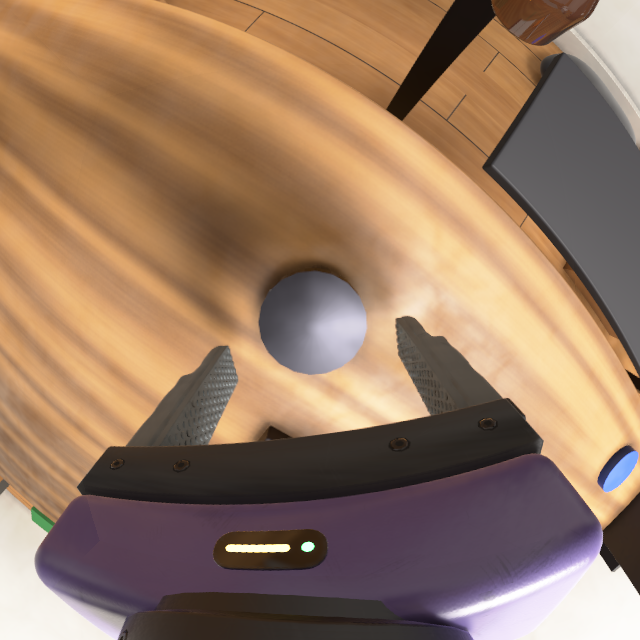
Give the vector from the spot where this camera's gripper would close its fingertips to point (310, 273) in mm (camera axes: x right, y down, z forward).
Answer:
(-2, -45, 7)

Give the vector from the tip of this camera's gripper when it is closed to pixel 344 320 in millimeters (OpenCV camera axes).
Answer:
(19, -17, 14)

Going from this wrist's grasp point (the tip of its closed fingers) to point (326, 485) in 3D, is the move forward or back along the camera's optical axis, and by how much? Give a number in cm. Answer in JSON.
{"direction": "back", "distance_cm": 12.8}

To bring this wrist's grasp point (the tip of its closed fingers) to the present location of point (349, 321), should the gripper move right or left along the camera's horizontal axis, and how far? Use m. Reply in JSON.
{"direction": "right", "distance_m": 0.022}

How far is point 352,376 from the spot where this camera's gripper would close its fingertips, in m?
0.056

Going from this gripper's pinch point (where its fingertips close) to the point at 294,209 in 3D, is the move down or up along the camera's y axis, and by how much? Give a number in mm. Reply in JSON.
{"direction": "up", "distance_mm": 87}

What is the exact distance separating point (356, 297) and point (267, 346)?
64 mm

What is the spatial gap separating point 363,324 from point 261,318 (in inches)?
2.50

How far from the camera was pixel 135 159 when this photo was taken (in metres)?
0.183

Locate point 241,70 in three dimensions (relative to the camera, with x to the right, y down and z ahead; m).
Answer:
(-0.052, -0.164, 0.167)

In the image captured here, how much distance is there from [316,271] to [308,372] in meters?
0.066

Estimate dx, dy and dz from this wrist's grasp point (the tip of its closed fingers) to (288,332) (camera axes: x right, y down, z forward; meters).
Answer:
(-0.016, -0.010, 0.016)

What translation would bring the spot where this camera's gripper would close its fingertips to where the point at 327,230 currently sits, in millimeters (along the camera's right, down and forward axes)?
(8, -74, 15)

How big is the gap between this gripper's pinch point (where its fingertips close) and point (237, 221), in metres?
0.095

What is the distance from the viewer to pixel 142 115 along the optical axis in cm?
17.3

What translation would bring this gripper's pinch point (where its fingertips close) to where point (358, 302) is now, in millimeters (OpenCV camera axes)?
(27, -28, 12)

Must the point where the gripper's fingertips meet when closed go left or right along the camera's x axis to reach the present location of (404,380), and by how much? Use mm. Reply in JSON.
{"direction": "right", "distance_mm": 65}

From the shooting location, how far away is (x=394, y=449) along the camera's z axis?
63 millimetres

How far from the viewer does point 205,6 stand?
686mm

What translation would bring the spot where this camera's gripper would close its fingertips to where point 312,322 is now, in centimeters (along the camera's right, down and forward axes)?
(-0.1, -1.6, 1.2)
